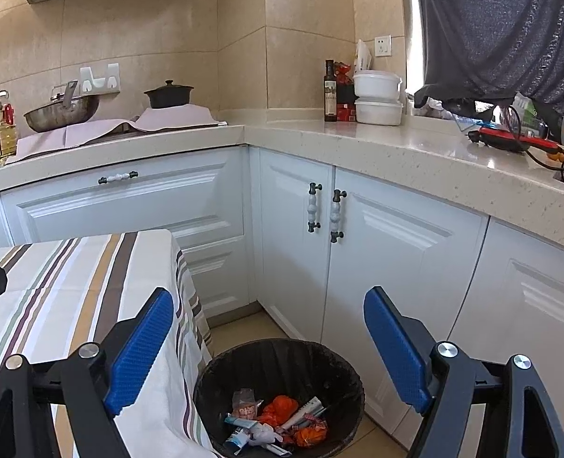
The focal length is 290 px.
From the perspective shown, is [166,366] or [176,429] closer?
[176,429]

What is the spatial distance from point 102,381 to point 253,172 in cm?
88.9

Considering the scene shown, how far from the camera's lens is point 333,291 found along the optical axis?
70.2cm

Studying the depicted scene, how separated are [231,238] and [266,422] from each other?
0.660 meters

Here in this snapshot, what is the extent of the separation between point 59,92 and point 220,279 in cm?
93.4

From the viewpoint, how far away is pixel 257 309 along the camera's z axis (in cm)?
118.8

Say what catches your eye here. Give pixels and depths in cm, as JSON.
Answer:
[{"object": "black bin", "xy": [346, 376], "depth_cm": 44.8}, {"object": "trash", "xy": [276, 423], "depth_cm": 43.9}]

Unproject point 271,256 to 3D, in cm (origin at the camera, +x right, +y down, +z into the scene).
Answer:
(-3.4, 9.2, 95.2)

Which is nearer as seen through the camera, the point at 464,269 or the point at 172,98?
the point at 464,269

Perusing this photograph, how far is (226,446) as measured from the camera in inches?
14.75

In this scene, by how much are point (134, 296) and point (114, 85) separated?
3.553ft

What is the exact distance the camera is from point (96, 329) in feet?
0.959

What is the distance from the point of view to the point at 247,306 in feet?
3.784

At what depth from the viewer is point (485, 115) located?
0.697 m

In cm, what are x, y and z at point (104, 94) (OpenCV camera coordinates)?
(-79.3, -59.7, 101.7)

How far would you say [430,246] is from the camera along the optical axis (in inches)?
17.24

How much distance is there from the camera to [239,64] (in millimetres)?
1064

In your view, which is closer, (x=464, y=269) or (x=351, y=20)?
(x=464, y=269)
